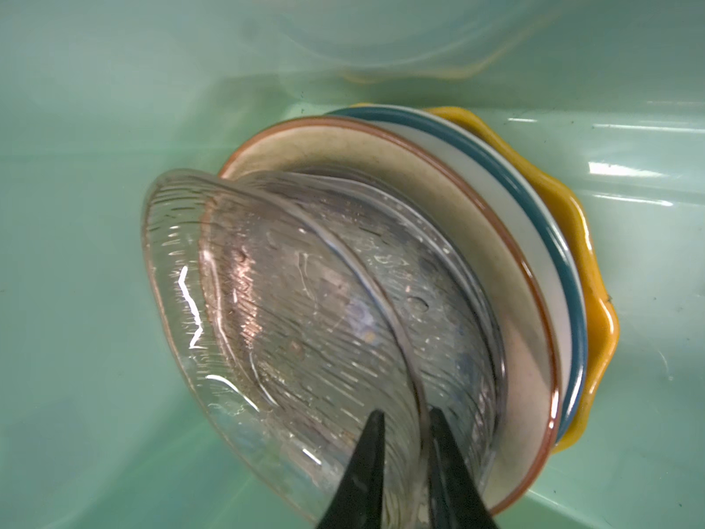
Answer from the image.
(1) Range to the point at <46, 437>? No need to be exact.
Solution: 6 inches
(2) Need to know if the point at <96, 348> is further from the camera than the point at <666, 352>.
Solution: yes
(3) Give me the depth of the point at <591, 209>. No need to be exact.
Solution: 4 inches
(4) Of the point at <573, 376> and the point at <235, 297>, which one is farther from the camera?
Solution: the point at <235, 297>
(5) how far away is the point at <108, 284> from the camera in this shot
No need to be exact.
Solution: 6 inches
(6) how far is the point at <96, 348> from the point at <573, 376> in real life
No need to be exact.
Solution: 8 inches
